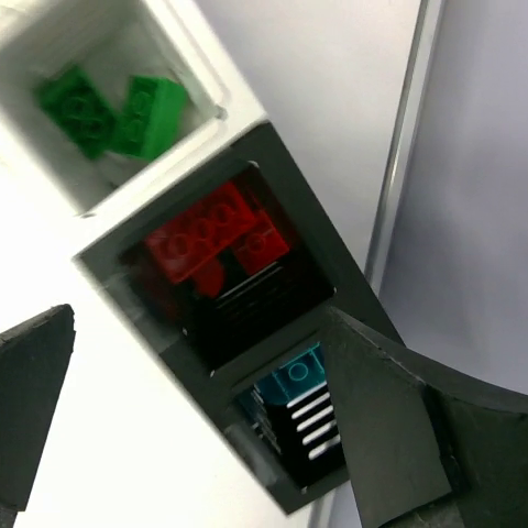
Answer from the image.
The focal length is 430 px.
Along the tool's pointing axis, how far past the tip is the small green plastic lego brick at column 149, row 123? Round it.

Approx. 0.15 m.

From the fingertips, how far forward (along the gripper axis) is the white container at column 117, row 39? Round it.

Close to 0.19 m.

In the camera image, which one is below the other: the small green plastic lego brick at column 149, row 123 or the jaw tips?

In the camera image, the jaw tips are below the small green plastic lego brick at column 149, row 123.

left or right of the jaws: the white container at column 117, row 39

From what I can see, left.

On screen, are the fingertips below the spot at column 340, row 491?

No.

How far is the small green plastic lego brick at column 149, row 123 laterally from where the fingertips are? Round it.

My estimate is 0.03 m to the left.

